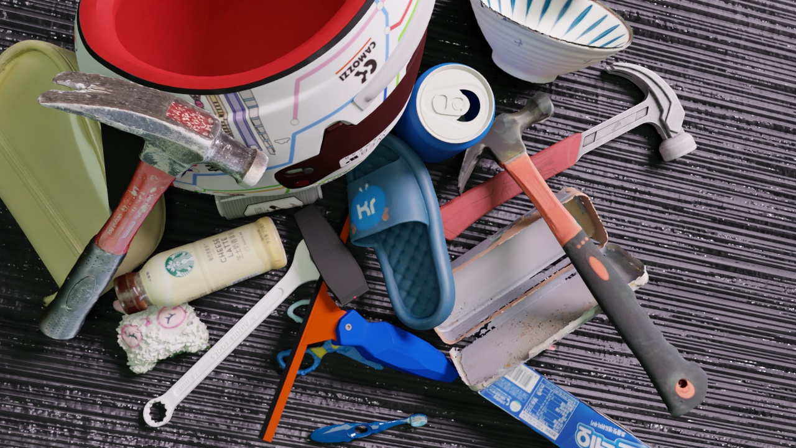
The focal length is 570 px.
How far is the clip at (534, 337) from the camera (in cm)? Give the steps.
Endpoints: (513, 336), (561, 336)
Actual size ~ 5.4 cm
Size in pixels = 561 - 513 = 48 px
Distance from the camera = focal length * actual size / size in pixels = 570 * 5.4 / 48 = 64.1 cm
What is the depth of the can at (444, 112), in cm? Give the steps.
Endpoints: (482, 75), (412, 148)
Actual size ~ 10.1 cm
Size in pixels = sqrt((482 - 412)**2 + (148 - 75)**2) = 101 px
Distance from the camera = focal length * actual size / size in pixels = 570 * 10.1 / 101 = 57.0 cm
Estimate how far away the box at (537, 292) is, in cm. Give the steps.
Endpoints: (458, 374), (636, 258)
Actual size ~ 22.2 cm
Size in pixels = sqrt((636 - 458)**2 + (374 - 258)**2) = 212 px
Distance from the camera = focal length * actual size / size in pixels = 570 * 22.2 / 212 = 59.7 cm
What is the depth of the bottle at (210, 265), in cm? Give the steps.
Endpoints: (112, 303), (283, 244)
Actual size ~ 18.3 cm
Size in pixels = sqrt((283 - 112)**2 + (303 - 244)**2) = 181 px
Distance from the camera = focal length * actual size / size in pixels = 570 * 18.3 / 181 = 57.6 cm
